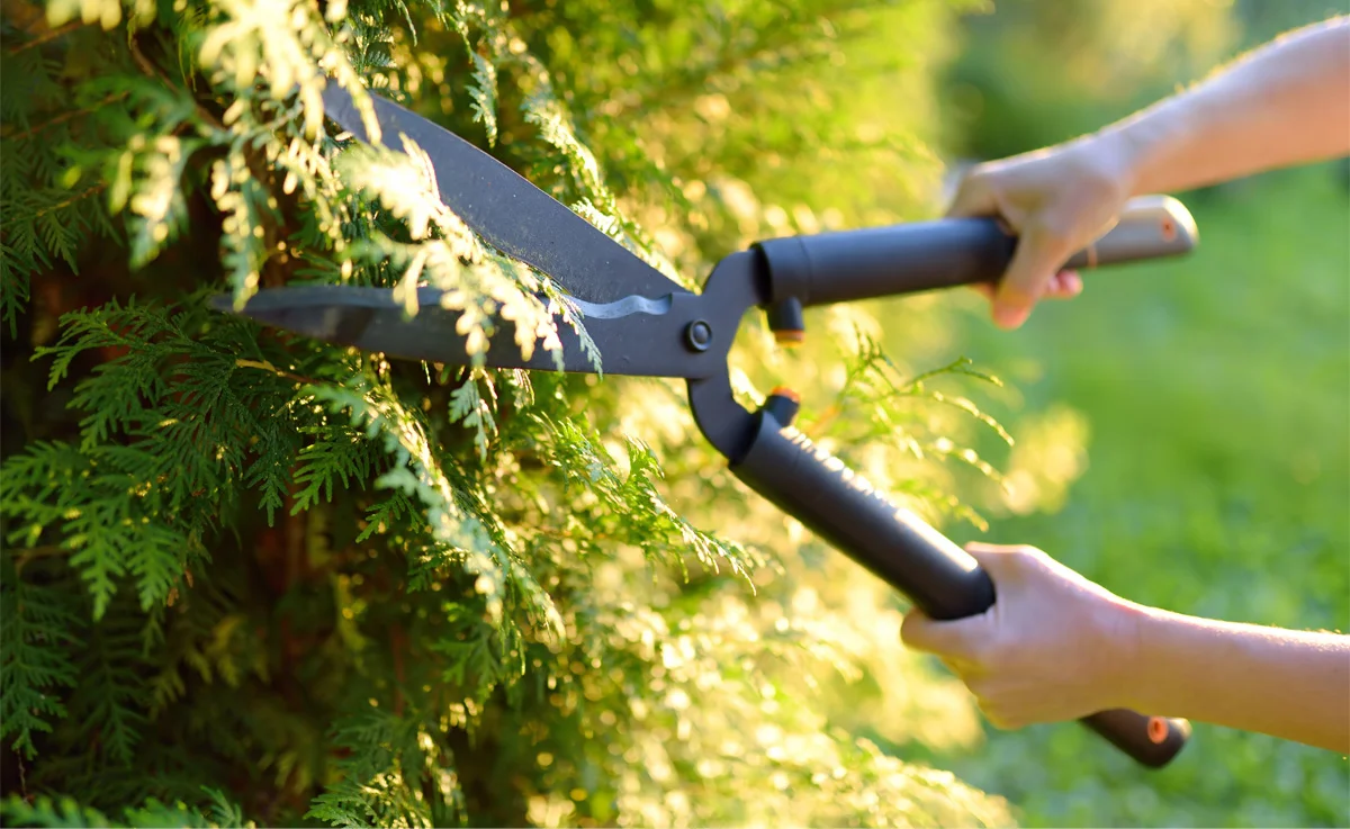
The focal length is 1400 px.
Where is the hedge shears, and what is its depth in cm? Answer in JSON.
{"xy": [708, 332], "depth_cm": 76.1}
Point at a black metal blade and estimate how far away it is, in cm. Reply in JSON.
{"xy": [439, 338], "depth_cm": 62.6}
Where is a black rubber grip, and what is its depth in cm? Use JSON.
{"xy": [906, 557], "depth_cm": 78.4}
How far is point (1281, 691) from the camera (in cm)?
76.0
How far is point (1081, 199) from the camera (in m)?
0.931
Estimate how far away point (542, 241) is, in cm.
68.2
